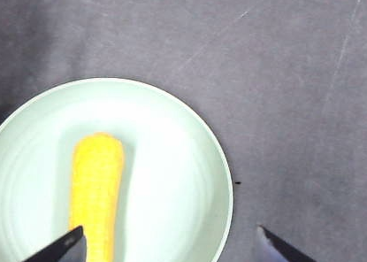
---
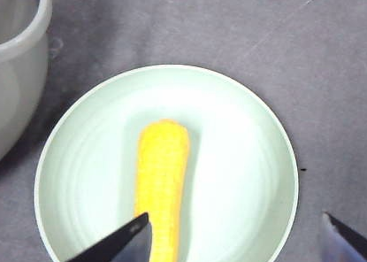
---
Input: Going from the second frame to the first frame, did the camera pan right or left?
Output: Right
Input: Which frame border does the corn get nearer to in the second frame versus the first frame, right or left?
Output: Right
